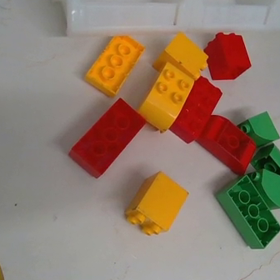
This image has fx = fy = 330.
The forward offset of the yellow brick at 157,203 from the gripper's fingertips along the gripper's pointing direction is 147mm.
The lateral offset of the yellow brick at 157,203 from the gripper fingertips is 4mm to the left.
